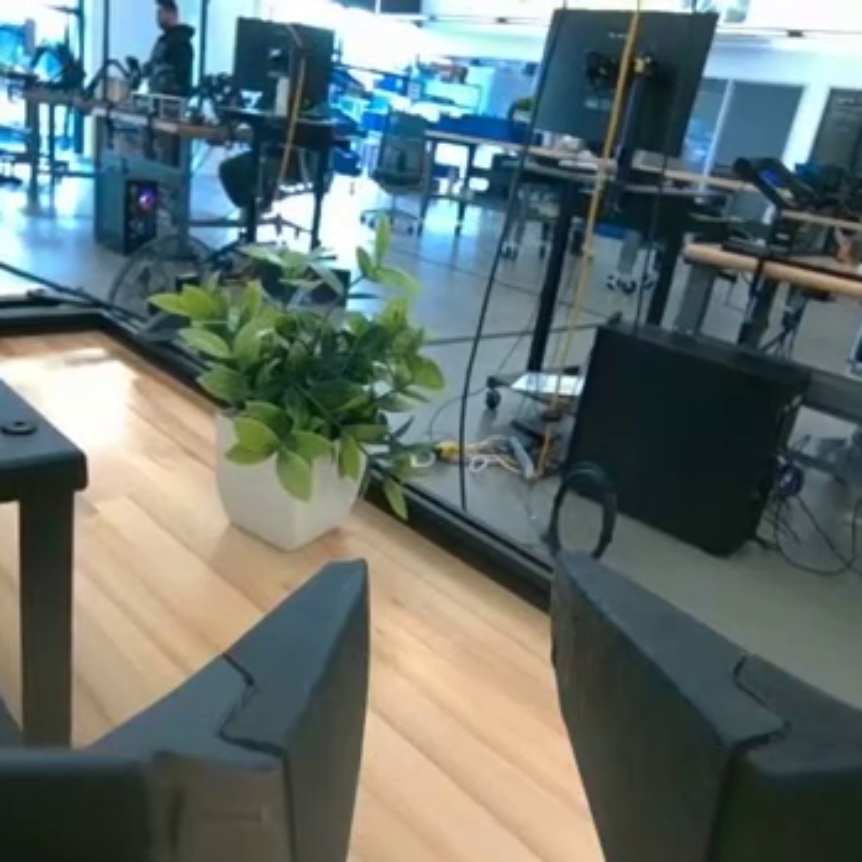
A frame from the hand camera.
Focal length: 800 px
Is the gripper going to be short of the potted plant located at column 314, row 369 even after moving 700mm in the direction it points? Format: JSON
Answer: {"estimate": false}
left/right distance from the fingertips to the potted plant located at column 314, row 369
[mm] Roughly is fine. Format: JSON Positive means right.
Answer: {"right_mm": -52}
